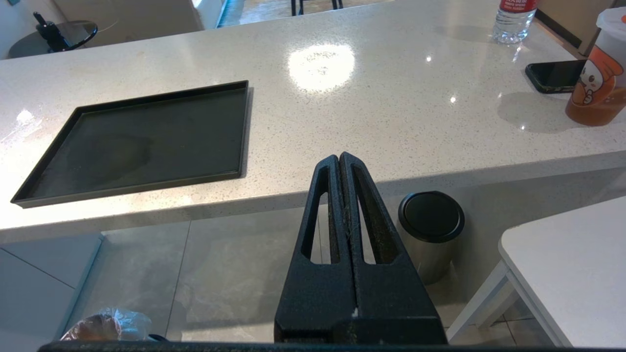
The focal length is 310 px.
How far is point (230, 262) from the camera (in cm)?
127.5
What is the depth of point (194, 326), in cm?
112.8
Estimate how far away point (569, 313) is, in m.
0.389
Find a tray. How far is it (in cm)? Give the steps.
Pixel: (137, 136)
Edges: (40, 159), (247, 128)
Span in the image = sqrt((247 - 40)^2 + (159 - 128)^2) = 209 px
Physical span: about 35.6 cm
Distance from the camera = focal length * physical span / span in the image = 310 * 35.6 / 209 = 52.8 cm
